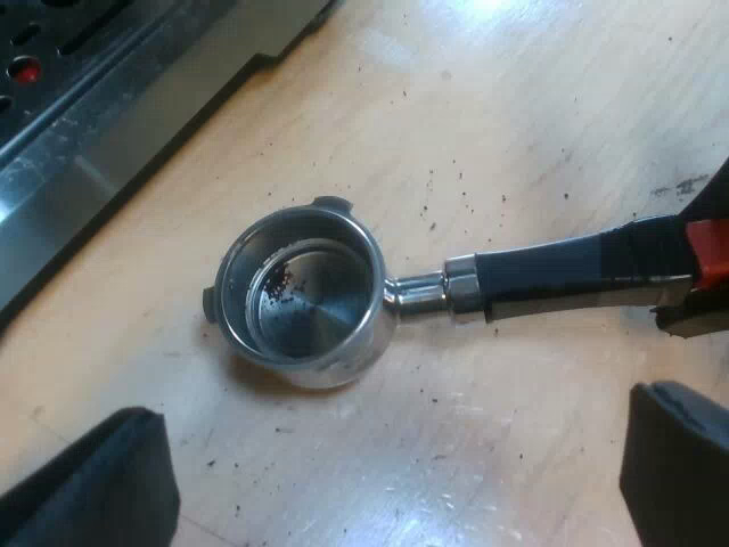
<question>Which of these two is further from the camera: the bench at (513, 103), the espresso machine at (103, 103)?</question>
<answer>The bench.</answer>
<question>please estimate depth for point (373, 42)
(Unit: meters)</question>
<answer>0.334 meters.</answer>
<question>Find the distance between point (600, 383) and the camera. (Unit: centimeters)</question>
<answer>26.4 centimeters.</answer>
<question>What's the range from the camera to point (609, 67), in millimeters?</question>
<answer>341 millimeters.</answer>
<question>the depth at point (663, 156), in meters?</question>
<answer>0.318 meters.</answer>
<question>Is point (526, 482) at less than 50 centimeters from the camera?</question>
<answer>Yes.</answer>
